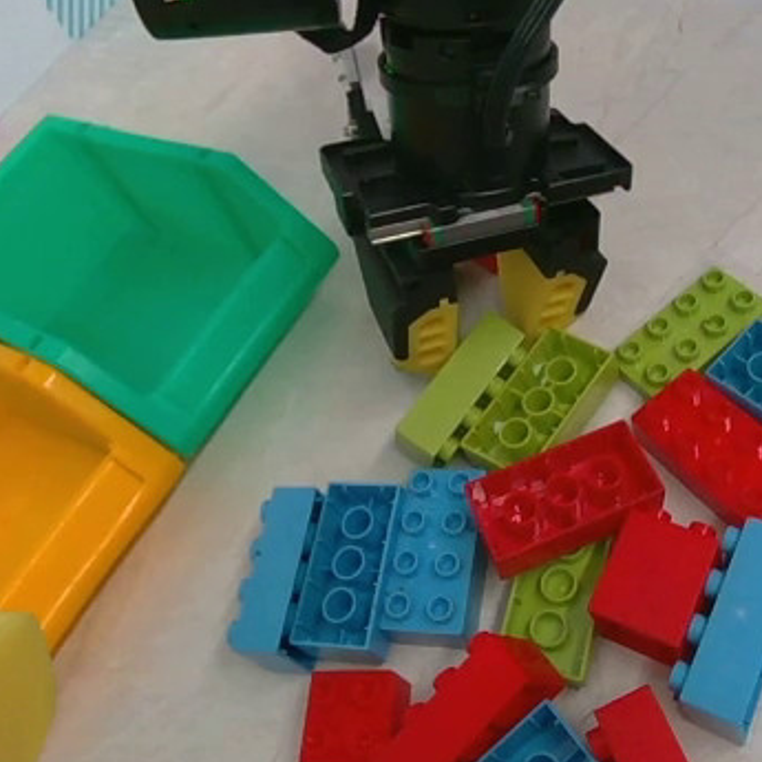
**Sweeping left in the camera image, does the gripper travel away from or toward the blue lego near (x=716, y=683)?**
away from

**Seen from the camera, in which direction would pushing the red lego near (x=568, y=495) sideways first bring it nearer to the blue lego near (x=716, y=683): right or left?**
right

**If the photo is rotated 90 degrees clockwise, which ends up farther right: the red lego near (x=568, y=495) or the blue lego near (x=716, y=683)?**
the red lego

